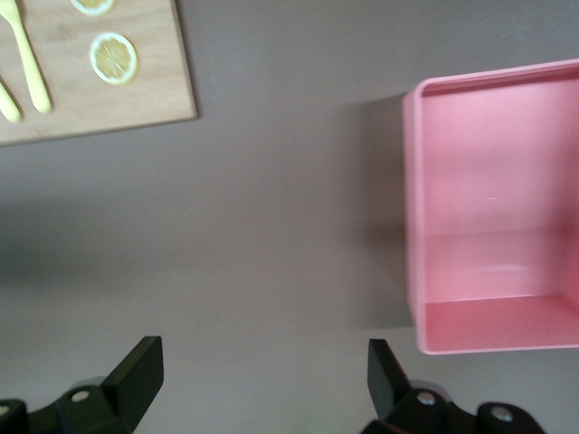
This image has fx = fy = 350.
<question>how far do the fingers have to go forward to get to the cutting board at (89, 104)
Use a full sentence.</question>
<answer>Measured along the approach axis, the fingertips are short of the cutting board by 31.5 cm.</answer>
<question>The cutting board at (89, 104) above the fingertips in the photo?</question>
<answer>Yes.</answer>
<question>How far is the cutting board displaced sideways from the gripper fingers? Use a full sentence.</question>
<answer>The side offset from the fingertips to the cutting board works out to 25.2 cm left.</answer>
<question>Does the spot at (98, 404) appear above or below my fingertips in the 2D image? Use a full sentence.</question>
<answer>In the 2D image, the spot at (98, 404) is below the fingertips.</answer>
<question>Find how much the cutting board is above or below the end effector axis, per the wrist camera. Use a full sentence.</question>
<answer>In the gripper's frame, the cutting board sits relative to its pointing line, up or down, at 17.4 cm up.</answer>
